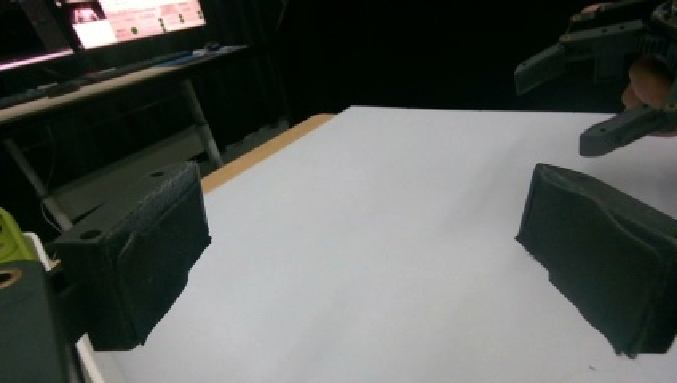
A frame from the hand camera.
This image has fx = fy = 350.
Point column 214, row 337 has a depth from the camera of 26 centimeters.
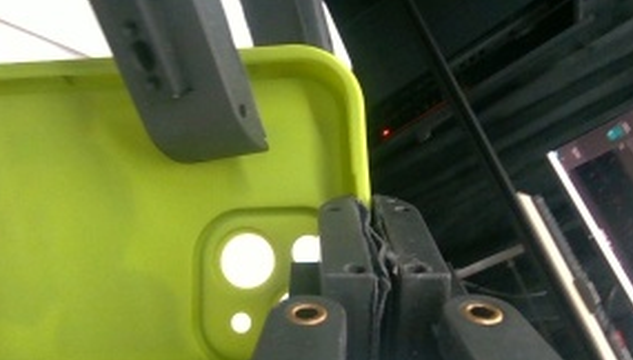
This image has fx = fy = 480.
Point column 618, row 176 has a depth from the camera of 150 centimeters.
